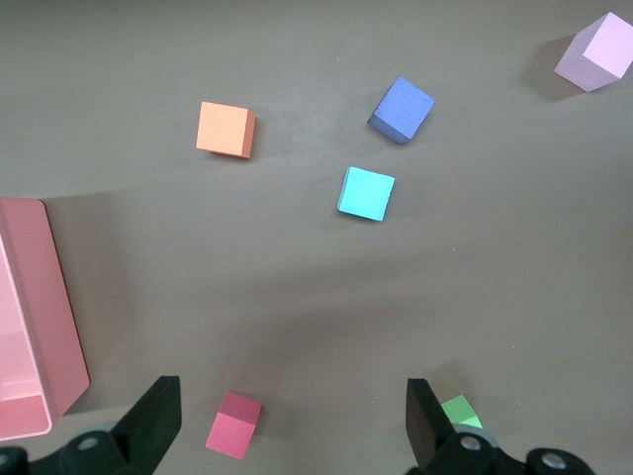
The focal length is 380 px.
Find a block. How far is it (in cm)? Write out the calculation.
Position in the image: (406, 106)
Edges: (382, 98), (420, 123)
Apparent size = √((420 - 382)² + (123 - 98)²) = 45 px
Actual size ≈ 5.8 cm
Distance = focal length · actual size / apparent size = 380 · 5.8 / 45 = 49.0 cm
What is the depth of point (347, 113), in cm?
54.7
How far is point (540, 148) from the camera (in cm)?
55.6
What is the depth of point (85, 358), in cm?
59.4
